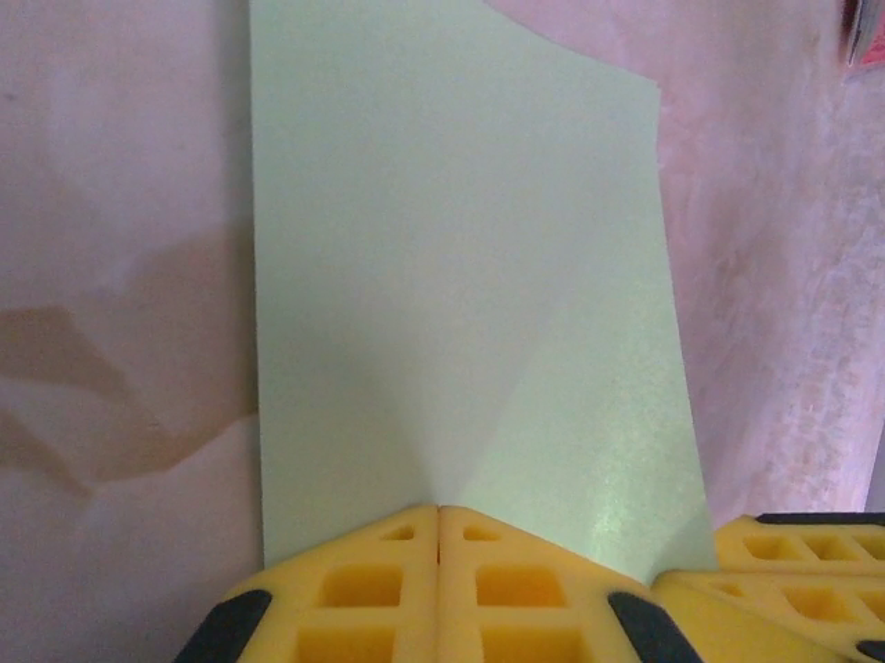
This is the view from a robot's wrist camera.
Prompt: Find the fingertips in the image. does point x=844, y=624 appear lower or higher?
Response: lower

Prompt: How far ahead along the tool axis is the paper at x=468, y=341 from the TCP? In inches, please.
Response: 0.5 inches

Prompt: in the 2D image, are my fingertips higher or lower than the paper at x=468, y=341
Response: lower

